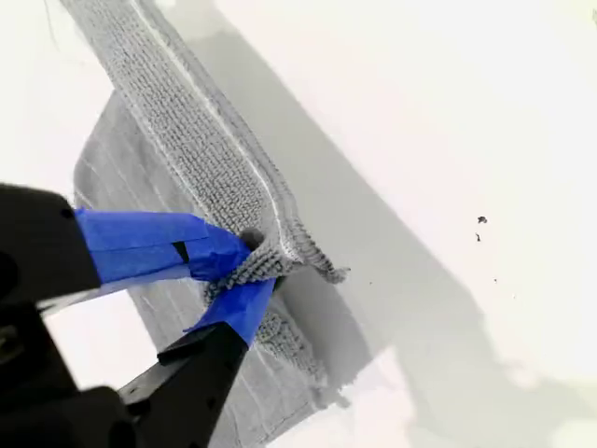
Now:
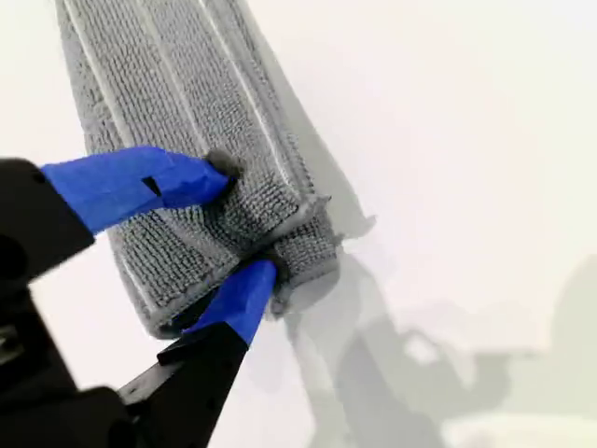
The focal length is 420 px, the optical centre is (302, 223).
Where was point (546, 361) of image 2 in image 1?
out of view
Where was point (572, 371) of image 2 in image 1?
out of view
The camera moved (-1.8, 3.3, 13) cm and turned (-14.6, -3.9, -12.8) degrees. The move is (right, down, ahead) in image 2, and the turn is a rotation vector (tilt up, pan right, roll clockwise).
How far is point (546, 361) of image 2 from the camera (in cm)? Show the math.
Match in image 1: out of view, so can't triangulate
Depth ≈ 12.2 cm
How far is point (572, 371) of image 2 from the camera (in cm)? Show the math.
Match in image 1: out of view, so can't triangulate
Depth ≈ 11.8 cm
